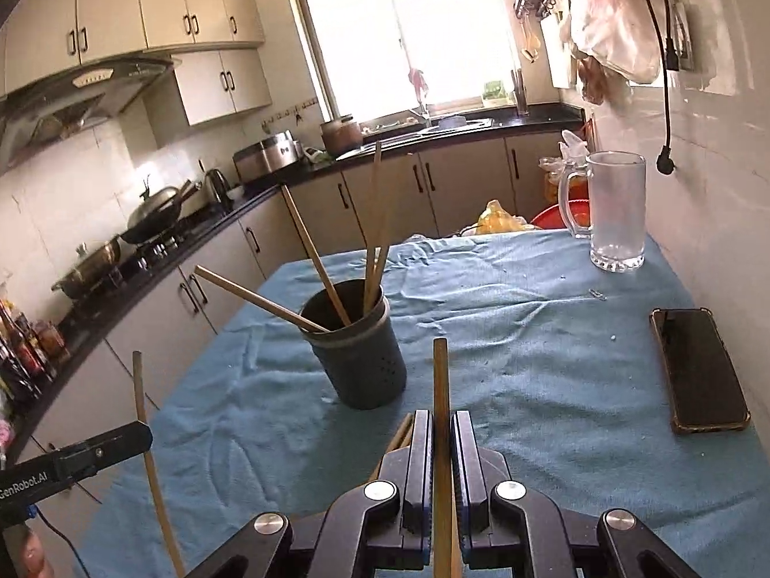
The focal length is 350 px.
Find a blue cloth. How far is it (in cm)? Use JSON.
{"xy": [555, 371], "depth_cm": 31.8}
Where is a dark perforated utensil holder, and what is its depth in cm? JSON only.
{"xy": [360, 358], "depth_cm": 29.3}
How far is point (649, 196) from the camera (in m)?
0.68
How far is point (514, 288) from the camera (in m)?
0.44
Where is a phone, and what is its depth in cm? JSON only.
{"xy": [706, 394], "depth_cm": 23.8}
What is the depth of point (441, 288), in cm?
47.9
